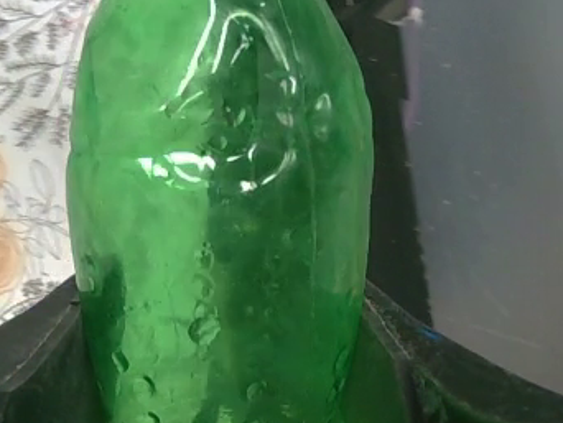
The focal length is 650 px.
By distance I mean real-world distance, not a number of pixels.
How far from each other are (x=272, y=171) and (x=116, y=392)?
0.046 m

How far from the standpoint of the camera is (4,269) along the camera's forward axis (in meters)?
0.274

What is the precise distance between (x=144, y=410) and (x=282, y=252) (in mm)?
35

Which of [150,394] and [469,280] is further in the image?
[469,280]

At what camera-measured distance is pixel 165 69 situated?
94mm

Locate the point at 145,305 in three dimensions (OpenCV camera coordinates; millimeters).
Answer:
(-21, 15, 100)

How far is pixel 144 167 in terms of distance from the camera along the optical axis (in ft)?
0.312

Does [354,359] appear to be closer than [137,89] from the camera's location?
No

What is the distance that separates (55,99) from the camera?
31.7cm

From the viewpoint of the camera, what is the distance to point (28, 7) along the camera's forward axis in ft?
1.081

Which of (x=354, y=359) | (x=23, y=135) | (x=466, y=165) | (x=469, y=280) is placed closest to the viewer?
(x=354, y=359)

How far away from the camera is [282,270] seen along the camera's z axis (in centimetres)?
9.9

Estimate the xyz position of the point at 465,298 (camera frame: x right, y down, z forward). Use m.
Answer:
(0.111, 0.053, 0.401)

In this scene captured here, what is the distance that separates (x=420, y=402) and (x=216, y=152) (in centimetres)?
4.4

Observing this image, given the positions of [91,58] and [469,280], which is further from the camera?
[469,280]

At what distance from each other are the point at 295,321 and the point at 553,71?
521mm

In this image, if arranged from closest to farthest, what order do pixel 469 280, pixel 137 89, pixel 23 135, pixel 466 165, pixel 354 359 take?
pixel 137 89 → pixel 354 359 → pixel 23 135 → pixel 469 280 → pixel 466 165

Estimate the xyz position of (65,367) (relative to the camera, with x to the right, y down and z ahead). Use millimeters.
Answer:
(-34, 25, 100)

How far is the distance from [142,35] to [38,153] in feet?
0.743

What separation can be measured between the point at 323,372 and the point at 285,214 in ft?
0.094

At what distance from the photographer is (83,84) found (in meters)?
0.102

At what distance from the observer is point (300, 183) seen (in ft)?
0.322

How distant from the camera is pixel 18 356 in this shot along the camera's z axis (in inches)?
3.48
